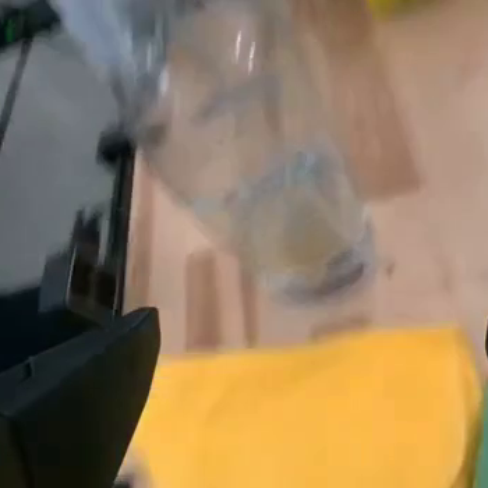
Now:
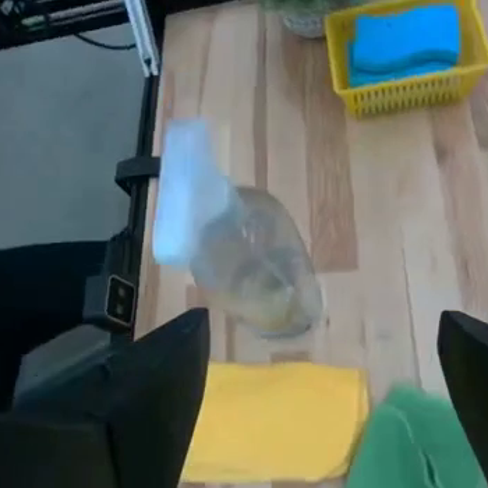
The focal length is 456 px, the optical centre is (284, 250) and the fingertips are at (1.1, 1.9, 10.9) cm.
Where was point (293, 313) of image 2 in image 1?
[333, 244]
